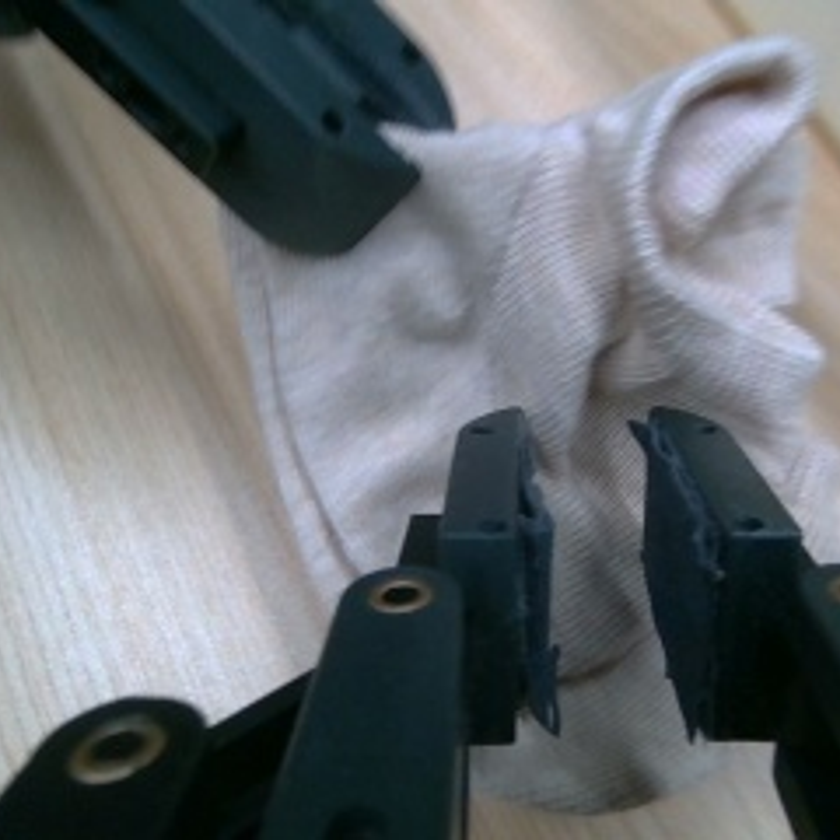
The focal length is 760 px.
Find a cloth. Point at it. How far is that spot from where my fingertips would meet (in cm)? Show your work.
Where the fingertips would meet: pixel (583, 464), depth ≈ 11.2 cm
Cloth: pixel (565, 288), depth ≈ 10.0 cm
Forward = object depth − fingertip depth = 10.0 − 11.2 = -1.2 cm
Right of the fingertips ≈ -0.3 cm
Down from the fingertips ≈ -2.4 cm
Total distance = √(forward² + right² + down²) = √((-1.2)² + (-0.3)² + (-2.4)²) = 2.7 cm
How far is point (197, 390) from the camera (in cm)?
13.9
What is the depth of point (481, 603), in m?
0.068
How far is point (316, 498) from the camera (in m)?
0.104
